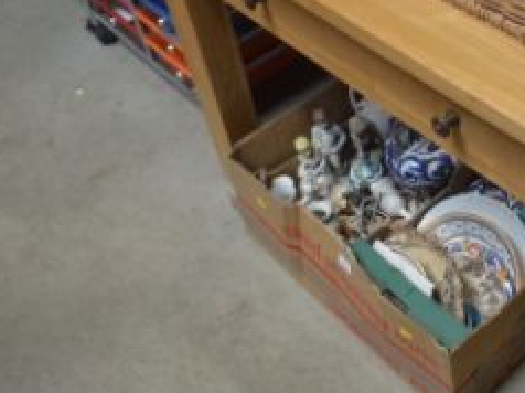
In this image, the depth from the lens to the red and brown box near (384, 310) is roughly 1.93 m.
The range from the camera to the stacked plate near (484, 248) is 2.11 m.
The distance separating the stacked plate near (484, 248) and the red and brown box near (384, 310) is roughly 0.26 m.
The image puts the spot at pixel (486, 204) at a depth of 2.13 m.
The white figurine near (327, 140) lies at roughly 2.22 m from the camera.
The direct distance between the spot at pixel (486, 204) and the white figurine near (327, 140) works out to 0.33 m.
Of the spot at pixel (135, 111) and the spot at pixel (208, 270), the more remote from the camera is the spot at pixel (135, 111).
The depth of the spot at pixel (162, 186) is 2.48 m.
